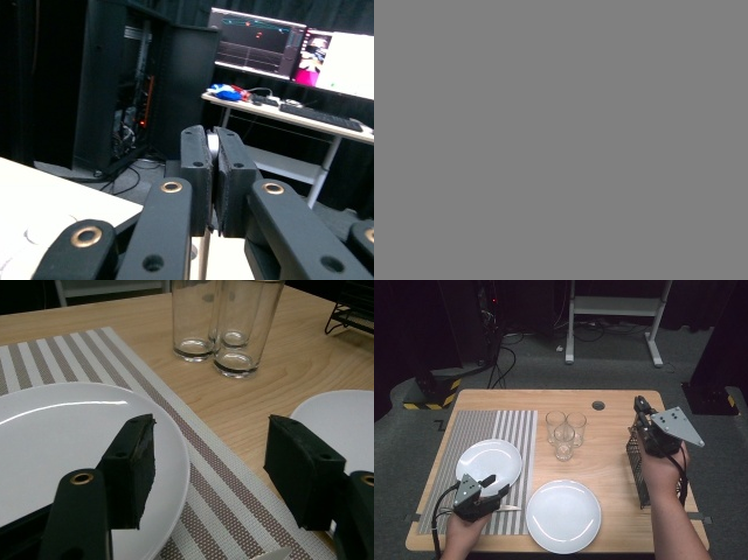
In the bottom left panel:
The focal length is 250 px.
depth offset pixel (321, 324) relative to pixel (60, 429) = 230 mm
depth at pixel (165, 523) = 154 mm
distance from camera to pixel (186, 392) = 279 mm
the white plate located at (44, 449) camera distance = 203 mm
